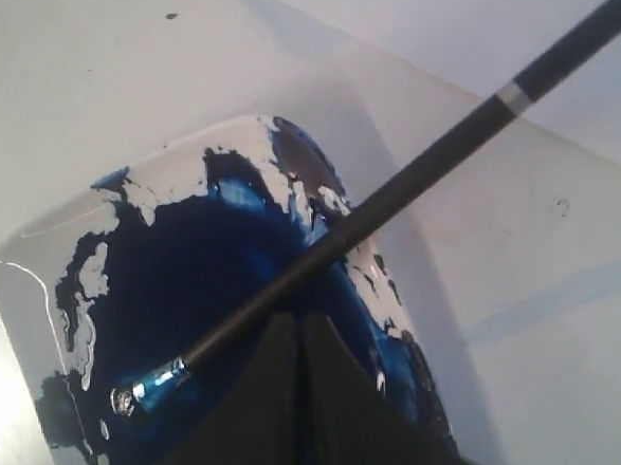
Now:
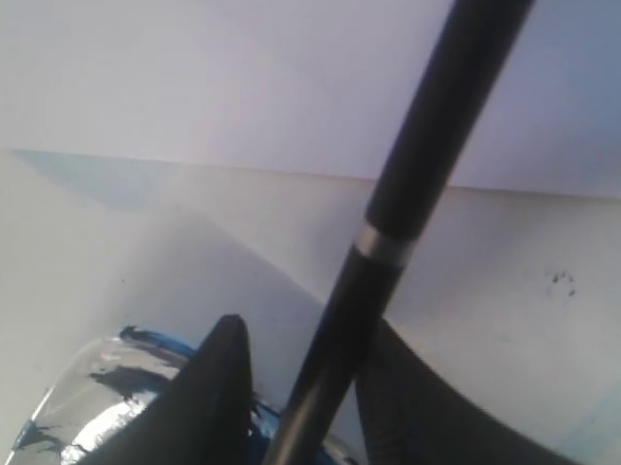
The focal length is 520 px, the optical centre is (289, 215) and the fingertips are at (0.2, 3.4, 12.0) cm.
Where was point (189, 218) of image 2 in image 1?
[336, 78]
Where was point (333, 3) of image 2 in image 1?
out of view
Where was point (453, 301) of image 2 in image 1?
[486, 197]
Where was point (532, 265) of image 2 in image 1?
[549, 190]
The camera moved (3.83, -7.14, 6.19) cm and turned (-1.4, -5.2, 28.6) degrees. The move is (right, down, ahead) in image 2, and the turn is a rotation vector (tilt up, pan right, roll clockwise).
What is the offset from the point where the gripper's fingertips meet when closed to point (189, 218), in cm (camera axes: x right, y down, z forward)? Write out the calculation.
Match in image 1: (336, 78)
Lens distortion: small
Without the rotation = (336, 78) rotated by (1.4, 5.2, -28.6) degrees = (307, 46)
Disparity in y = 46 − 218 = -172 px
Pixels from centre = 46 − 215 = -169 px
Depth = (focal length × move down − pixels from centre × move ahead) ÷ disparity = (520 × (-7.14) − (-169) × 6.19) ÷ (-172) = (-3712.8 − (-1046.11)) ÷ (-172) = -2666.69 ÷ (-172) = 15.5 cm
Right of the camera = (x − centre x) × depth ÷ focal length = (189 − 289) × 15.5 ÷ 520 = -3.0 cm
Down from the camera = (y − centre y) × depth ÷ focal length = (218 − 215) × 15.5 ÷ 520 = 0.1 cm
From the fingertips = (right, down, depth) − fingertips = (-3.0, 0.1, 15.5) − (0.2, 3.4, 12.0) = (-3.2, -3.3, 3.5) cm
If I closed now, would that point be between the fingertips? no
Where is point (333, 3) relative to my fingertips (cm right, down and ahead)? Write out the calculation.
Match in image 1: out of view, so can't triangulate
Depth by eye ≈ 11.4 cm
Right of the camera = (x − centre x) × depth ÷ focal length = (333 − 289) × 11.4 ÷ 520 = 1.0 cm
Down from the camera = (y − centre y) × depth ÷ focal length = (3 − 215) × 11.4 ÷ 520 = -4.6 cm
From the fingertips = (right, down, depth) − fingertips = (1.0, -4.6, 11.4) − (0.2, 3.4, 12.0) = (0.8, -8.0, -0.6) cm
If I closed now, would that point be between the fingertips? no
